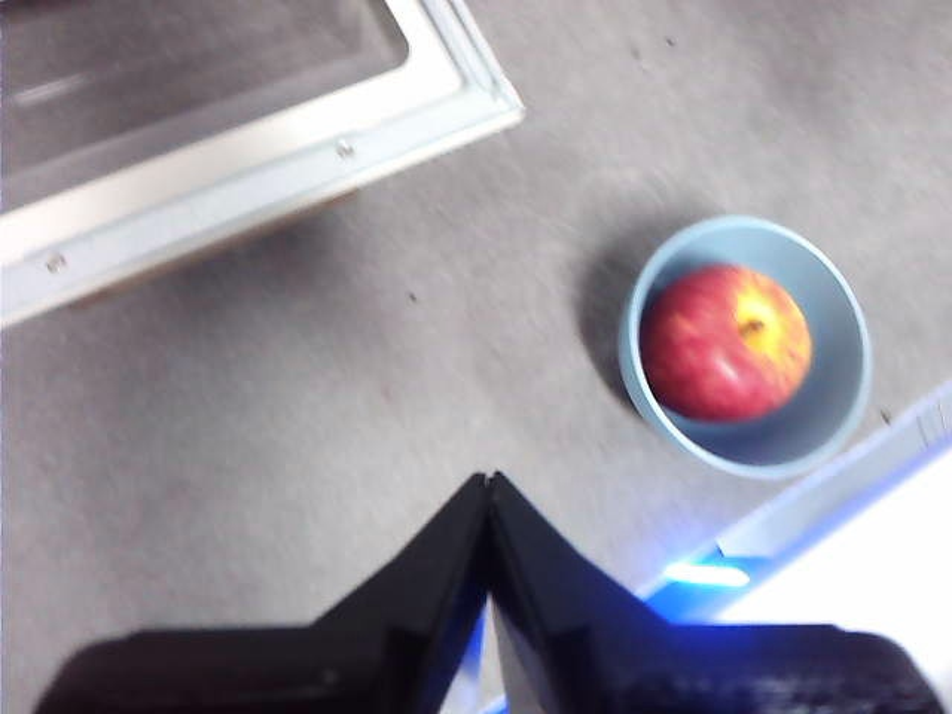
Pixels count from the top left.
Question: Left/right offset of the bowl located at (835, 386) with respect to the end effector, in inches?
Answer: Right by 6.5 in

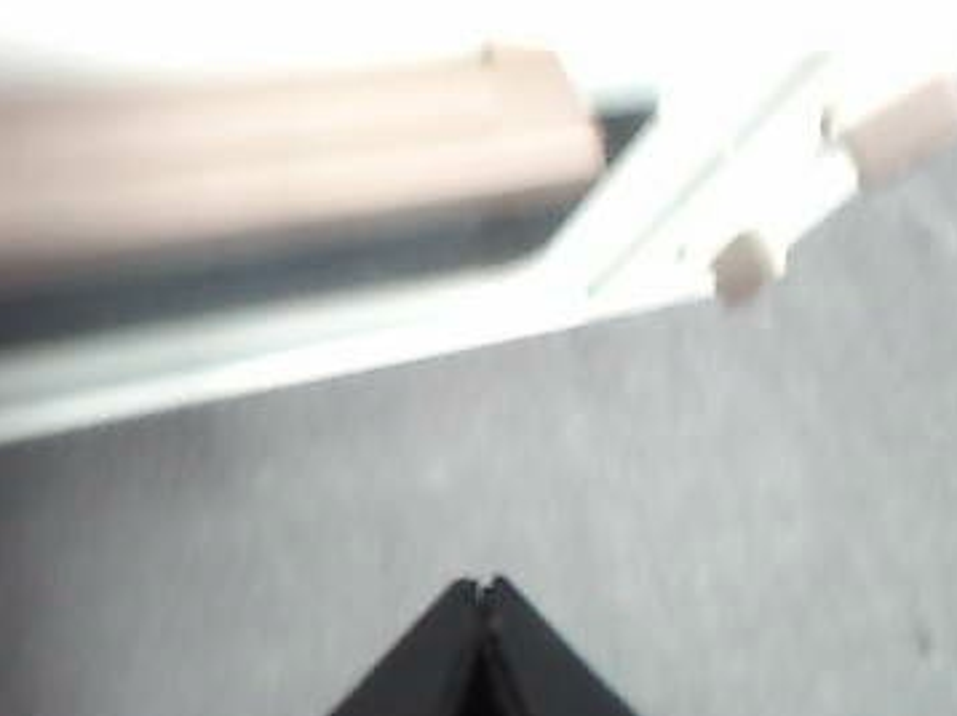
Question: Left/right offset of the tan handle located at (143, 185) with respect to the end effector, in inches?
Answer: Left by 2.0 in

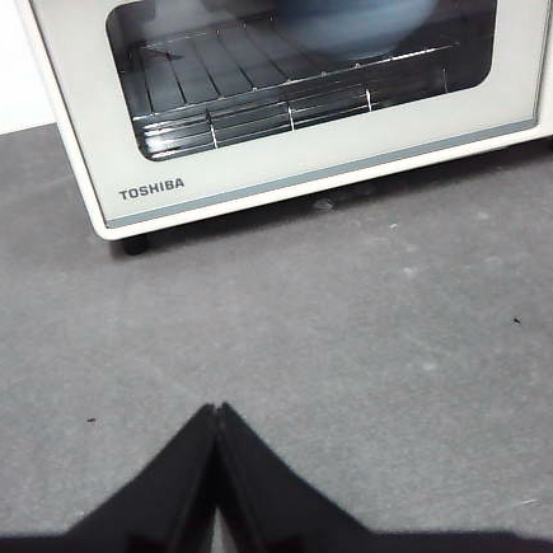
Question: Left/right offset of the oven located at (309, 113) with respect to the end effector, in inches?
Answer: Right by 2.3 in

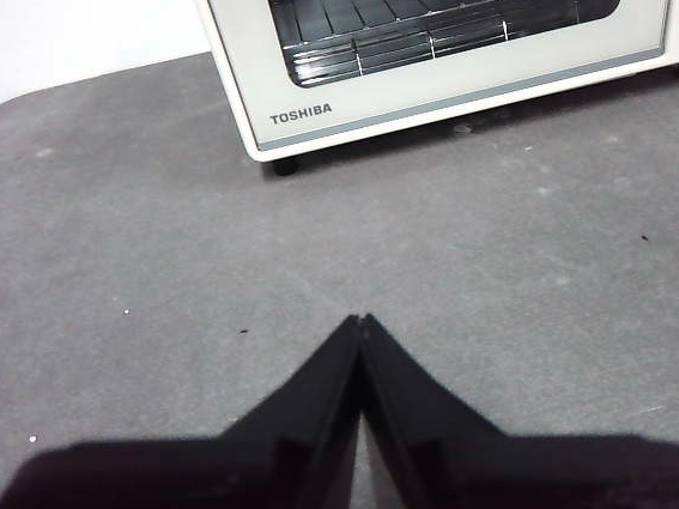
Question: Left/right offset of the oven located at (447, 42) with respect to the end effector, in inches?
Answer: Right by 2.2 in

